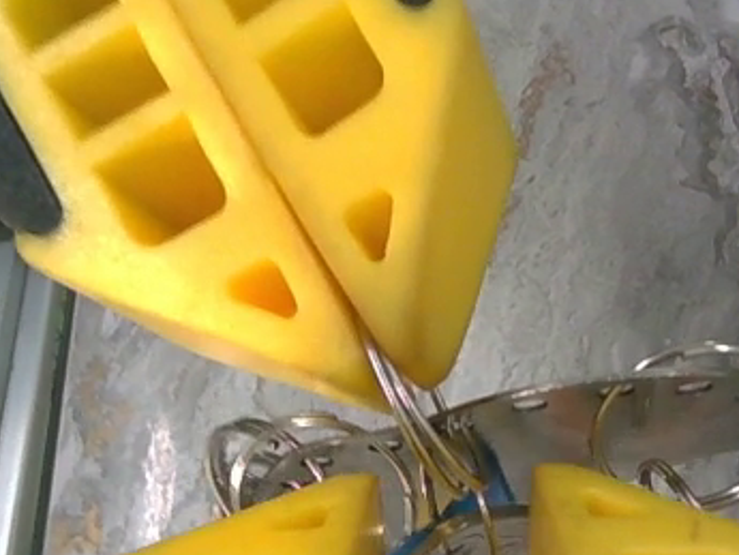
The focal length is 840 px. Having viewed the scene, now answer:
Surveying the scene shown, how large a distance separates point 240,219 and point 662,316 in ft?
0.852

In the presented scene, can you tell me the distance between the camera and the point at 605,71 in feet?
1.219

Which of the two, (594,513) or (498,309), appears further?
(498,309)

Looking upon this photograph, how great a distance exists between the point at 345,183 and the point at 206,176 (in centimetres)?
1.7

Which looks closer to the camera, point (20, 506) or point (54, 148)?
point (54, 148)

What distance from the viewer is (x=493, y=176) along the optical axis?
88mm

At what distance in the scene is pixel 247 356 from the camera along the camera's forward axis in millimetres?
84

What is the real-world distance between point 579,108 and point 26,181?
0.312 m

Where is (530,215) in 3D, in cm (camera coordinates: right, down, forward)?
(6.6, -2.6, 33.9)

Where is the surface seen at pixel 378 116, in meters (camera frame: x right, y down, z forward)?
(0.001, -0.015, 0.079)

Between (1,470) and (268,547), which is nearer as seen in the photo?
(268,547)

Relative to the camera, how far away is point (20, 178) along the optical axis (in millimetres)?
86

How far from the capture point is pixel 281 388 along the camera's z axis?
31.7 centimetres

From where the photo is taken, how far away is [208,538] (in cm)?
7.9

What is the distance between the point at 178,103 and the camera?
3.23 inches

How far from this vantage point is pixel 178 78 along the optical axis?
8.2 centimetres

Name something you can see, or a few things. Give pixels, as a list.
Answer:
- keyring (414, 408)

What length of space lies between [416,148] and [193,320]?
0.087 feet
